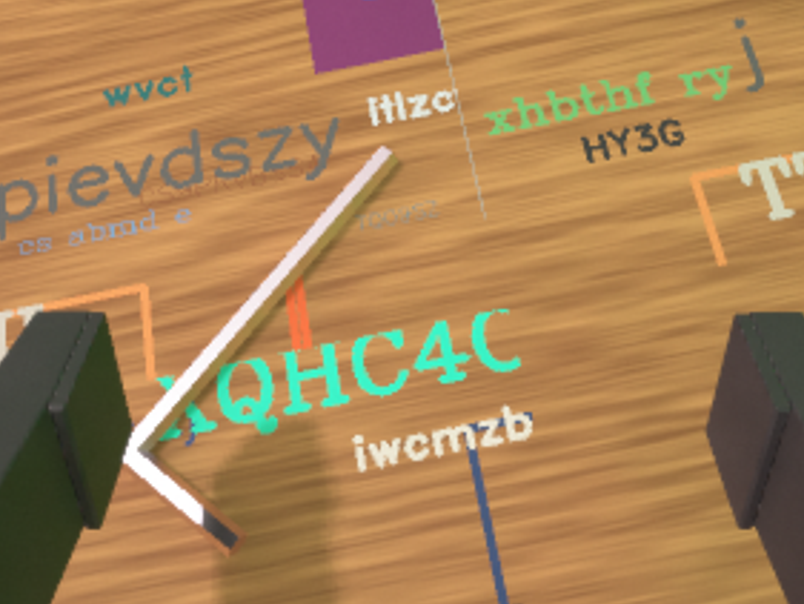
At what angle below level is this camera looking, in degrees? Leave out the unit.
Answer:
68
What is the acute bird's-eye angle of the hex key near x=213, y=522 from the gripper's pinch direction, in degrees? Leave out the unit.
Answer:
52
